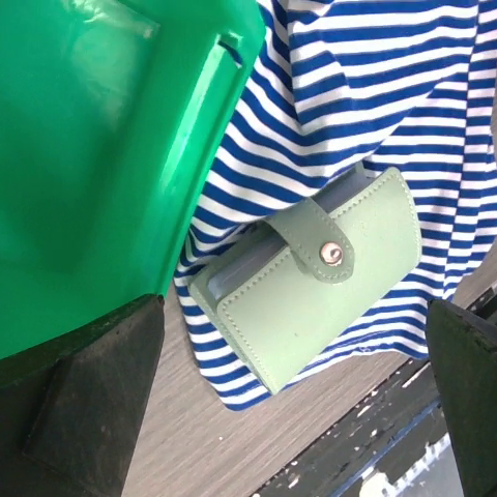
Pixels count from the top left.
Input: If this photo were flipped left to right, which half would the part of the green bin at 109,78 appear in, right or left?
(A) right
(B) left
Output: A
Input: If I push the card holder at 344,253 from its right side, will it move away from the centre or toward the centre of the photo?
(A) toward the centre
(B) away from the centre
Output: A
